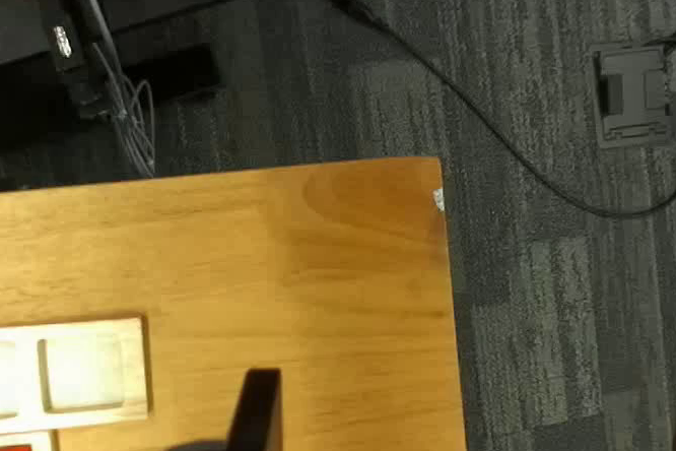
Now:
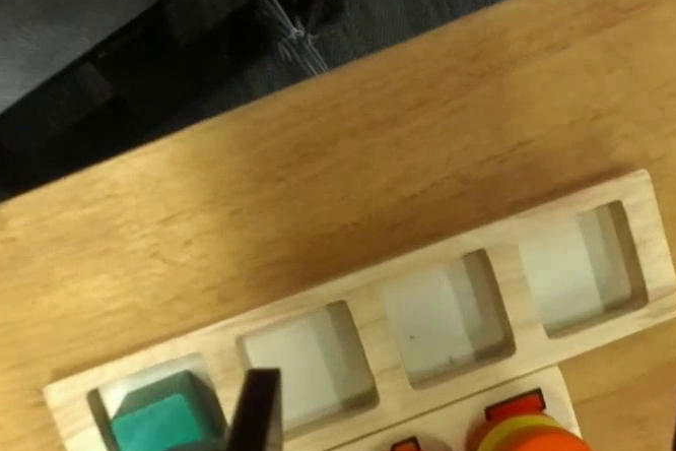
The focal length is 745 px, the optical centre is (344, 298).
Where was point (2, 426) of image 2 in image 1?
out of view
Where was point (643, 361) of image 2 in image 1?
[124, 445]
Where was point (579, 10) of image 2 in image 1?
[131, 205]
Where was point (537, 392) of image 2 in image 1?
[27, 446]
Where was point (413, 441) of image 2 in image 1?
out of view
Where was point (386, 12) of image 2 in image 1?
[253, 109]
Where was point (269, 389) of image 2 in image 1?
on the gripper
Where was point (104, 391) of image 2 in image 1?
out of view
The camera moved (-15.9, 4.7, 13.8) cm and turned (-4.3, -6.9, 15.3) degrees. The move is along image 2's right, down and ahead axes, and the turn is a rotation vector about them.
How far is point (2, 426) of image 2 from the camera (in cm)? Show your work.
Match in image 1: out of view, so can't triangulate
Estimated depth: about 24.9 cm
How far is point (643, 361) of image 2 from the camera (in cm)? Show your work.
Match in image 1: (124, 445)
Lens distortion: small
Without the rotation = (124, 445) rotated by (4.3, 6.9, -15.3) degrees = (257, 424)
Disparity in x = 257 - 643 = -386 px
Pixels from centre = 257 - 344 = -87 px
Depth = (focal length * move right - pixels from centre * move ahead) / disparity = (745 * (-15.9) - (-87) * 13.8) / (-386) = (-11845.5 - (-1200.6)) / (-386) = -10644.9 / (-386) = 27.6 cm
